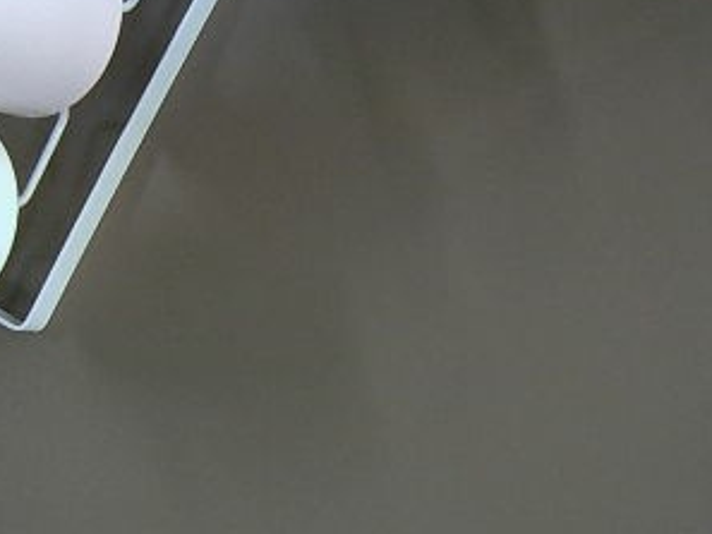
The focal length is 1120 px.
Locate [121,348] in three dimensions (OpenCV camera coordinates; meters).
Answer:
(-0.093, 0.033, 0.450)

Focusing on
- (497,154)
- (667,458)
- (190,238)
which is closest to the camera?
(667,458)

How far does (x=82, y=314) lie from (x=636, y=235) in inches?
8.66

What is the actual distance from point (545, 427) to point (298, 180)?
135mm

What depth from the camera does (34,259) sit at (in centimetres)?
46.0

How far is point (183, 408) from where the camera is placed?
1.447 feet

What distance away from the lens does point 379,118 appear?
43.3 cm

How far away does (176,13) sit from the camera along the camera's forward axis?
0.455 m

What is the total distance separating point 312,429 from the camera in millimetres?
427

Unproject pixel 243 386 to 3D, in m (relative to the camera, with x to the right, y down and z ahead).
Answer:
(-0.044, 0.047, 0.436)

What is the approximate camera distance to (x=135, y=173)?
1.497 feet

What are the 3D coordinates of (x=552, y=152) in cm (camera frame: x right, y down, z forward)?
(7.3, -4.3, 41.5)

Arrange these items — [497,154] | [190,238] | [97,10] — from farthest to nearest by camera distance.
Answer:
[190,238], [497,154], [97,10]

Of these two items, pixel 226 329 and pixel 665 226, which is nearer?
pixel 665 226

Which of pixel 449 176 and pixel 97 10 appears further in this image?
pixel 449 176

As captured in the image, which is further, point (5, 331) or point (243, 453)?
point (5, 331)

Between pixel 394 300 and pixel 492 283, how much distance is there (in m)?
0.038

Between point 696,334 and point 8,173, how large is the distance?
0.790 feet

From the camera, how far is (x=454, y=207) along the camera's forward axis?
0.422 metres

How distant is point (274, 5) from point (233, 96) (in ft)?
0.128

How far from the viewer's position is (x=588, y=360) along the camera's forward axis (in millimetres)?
403

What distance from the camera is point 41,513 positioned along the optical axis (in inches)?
17.77

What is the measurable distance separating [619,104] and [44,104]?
0.659 ft
